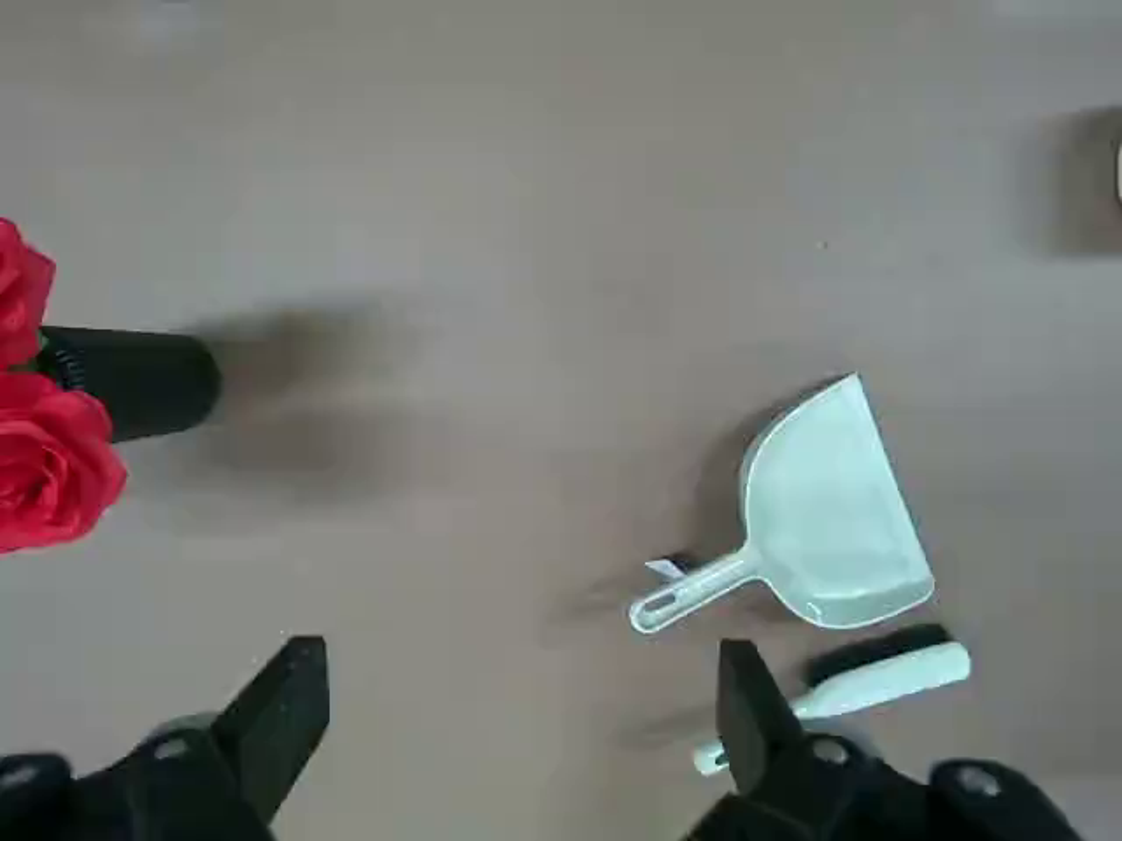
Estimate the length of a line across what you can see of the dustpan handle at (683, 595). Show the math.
Actual span ≈ 13.2 cm
Opposite edges: (631, 624), (755, 557)
Span in pixels = √((755 - 631)² + (624 - 557)²) = 141 px
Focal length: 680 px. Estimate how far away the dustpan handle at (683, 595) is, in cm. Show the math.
Depth = focal length · actual span / span in pixels = 680 · 13.2 / 141 = 63.7 cm
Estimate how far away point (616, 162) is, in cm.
63.9
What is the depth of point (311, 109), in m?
0.637
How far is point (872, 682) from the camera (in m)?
0.637
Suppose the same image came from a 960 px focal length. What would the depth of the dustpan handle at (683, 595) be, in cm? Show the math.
Depth = focal length · actual span / span in pixels = 960 · 13.2 / 141 = 89.9 cm
